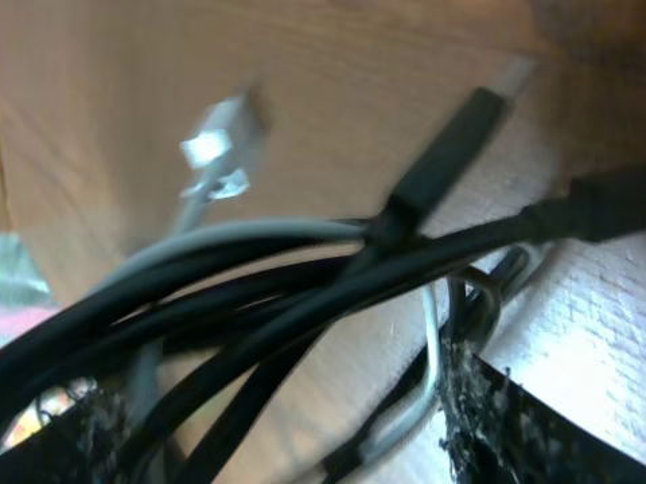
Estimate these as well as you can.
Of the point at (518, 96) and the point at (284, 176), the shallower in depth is the point at (518, 96).
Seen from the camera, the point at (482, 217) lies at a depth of 148 millimetres.
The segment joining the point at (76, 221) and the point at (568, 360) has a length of 474 millimetres.
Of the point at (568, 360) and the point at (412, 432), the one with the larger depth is the point at (412, 432).
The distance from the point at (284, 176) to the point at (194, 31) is 103 millimetres.
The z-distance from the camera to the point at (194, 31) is 235 millimetres.
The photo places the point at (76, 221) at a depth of 457 millimetres.
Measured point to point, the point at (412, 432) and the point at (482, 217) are 99 millimetres apart.
